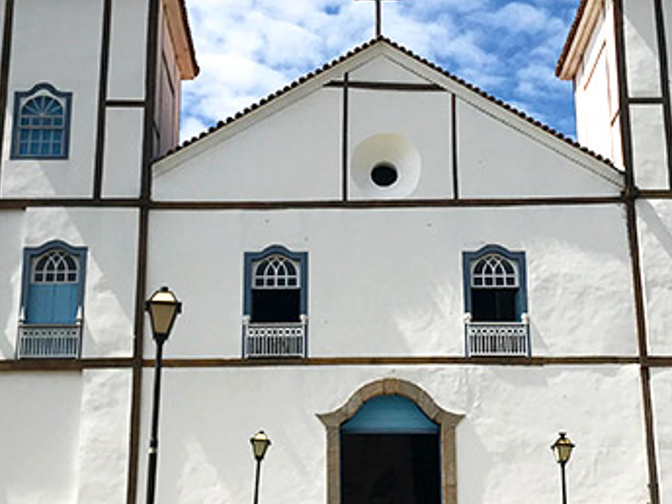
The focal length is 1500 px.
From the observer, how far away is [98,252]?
81.9 ft

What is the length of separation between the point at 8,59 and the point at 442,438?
973cm

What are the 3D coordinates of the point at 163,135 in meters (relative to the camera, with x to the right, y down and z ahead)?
(-3.09, -2.10, 27.36)

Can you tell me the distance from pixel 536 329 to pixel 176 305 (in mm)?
9563

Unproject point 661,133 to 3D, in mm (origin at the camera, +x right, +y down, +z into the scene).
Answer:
(5538, -1996, 25166)

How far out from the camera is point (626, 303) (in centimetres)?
2445

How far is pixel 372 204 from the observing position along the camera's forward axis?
2516cm

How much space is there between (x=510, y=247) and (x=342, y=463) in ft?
14.8

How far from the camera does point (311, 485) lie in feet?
78.8

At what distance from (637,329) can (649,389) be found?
101cm

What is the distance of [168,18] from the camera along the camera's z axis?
91.0 ft

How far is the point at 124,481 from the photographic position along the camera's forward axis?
24034 millimetres

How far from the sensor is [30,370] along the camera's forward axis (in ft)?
80.4

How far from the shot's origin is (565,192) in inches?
987

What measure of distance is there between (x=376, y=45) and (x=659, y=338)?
701 centimetres

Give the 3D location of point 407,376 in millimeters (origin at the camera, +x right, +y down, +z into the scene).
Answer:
(1155, 1983, 24354)

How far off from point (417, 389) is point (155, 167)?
574 centimetres

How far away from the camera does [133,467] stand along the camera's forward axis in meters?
24.1
